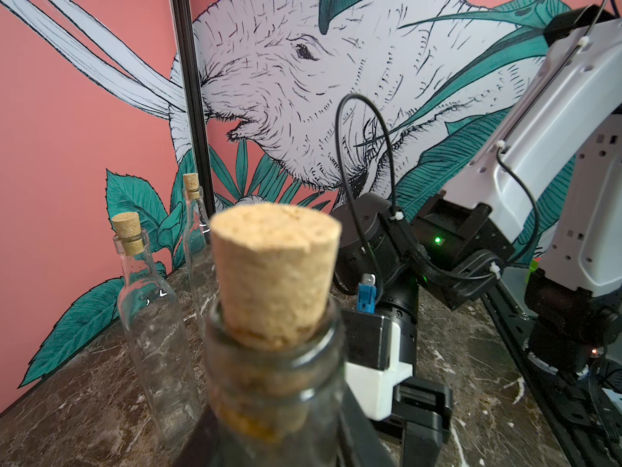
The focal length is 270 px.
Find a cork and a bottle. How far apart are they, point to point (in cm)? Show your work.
Cork: at (126, 223), depth ≈ 24.2 cm
Bottle: at (147, 300), depth ≈ 26.0 cm
Offset in the image plane ≈ 7.1 cm
Depth offset = 26.0 - 24.2 = 1.8 cm
Total distance = sqrt(offset in the image plane^2 + depth offset^2) = sqrt(7.1^2 + 1.8^2) = 7.3 cm
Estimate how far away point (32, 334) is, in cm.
43.4
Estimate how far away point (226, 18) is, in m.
0.656
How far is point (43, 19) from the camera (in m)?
0.422
